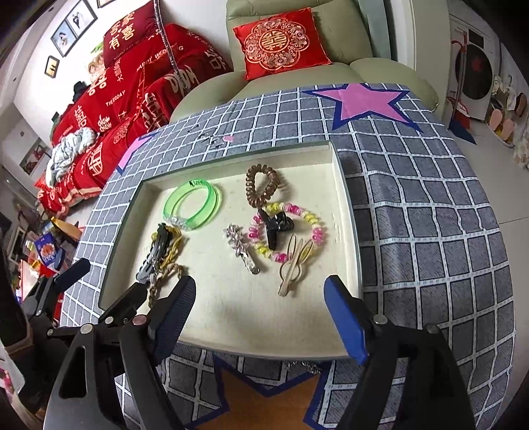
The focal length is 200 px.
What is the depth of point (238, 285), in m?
0.188
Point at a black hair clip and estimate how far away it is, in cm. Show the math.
Location: (280, 223)
Edges: (265, 229), (293, 221)
Apparent span = √((293 - 265)² + (229 - 221)²) = 29 px
Physical span ≈ 2.9 cm
Distance = focal length · physical span / apparent span = 200 · 2.9 / 29 = 20.0 cm
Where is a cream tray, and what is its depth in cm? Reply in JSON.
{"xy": [239, 314], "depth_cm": 17.4}
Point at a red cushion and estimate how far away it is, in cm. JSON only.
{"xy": [285, 53], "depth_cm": 65.0}
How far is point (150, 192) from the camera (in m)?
0.299
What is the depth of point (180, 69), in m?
0.771
